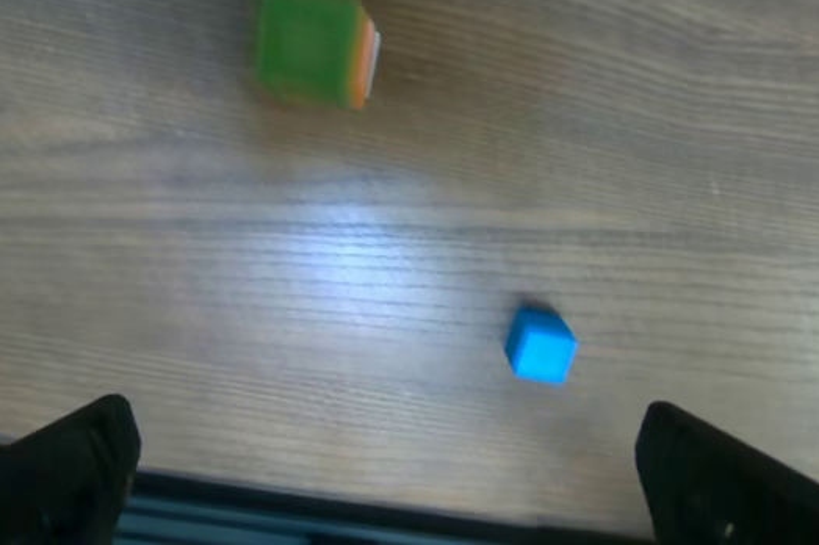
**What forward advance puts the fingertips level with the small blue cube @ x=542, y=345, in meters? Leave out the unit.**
0.131

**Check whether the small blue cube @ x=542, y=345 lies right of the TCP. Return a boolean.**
True

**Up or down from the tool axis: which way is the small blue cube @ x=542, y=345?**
down

